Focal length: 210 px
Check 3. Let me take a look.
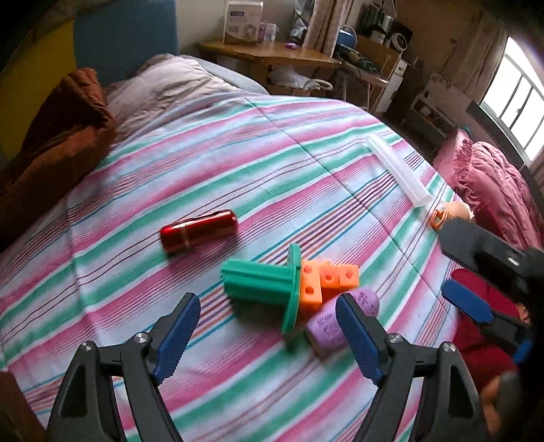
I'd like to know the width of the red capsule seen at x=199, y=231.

2.4 centimetres.

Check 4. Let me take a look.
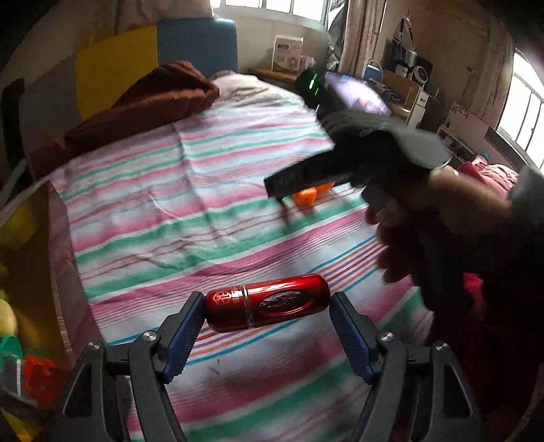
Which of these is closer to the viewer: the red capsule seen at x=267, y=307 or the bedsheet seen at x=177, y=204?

The red capsule.

